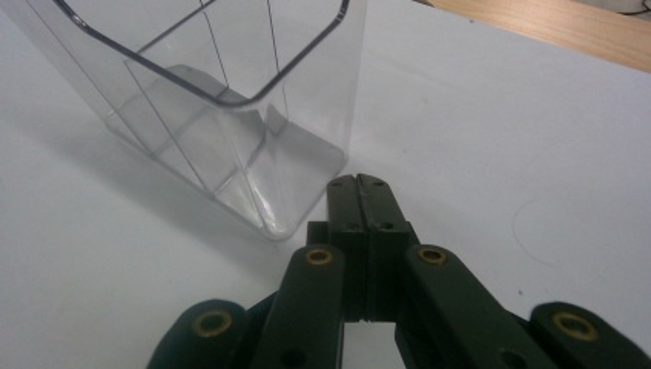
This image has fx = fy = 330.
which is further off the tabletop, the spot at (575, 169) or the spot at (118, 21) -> spot at (118, 21)
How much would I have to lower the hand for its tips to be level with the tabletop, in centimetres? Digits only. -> 4.0
